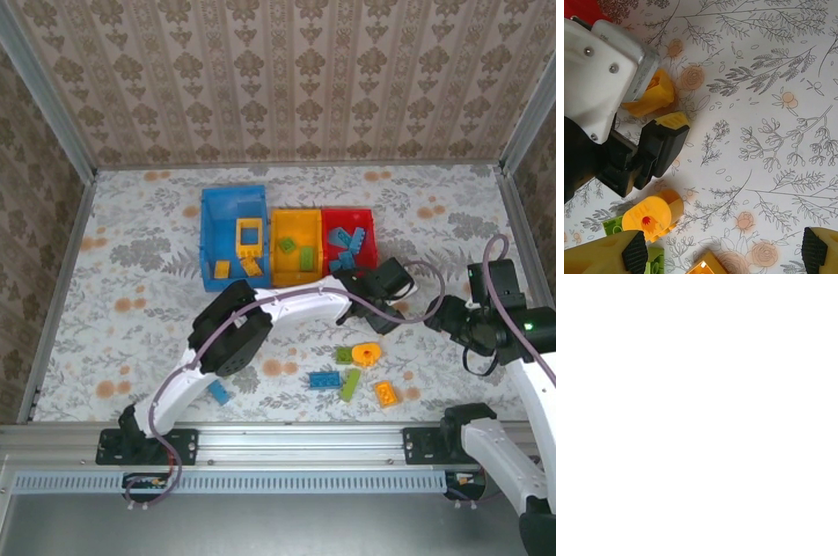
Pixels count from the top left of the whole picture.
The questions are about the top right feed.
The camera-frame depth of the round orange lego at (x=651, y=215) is 26.3 centimeters.
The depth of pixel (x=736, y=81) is 26.1 centimeters.
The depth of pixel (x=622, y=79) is 16.2 centimeters.
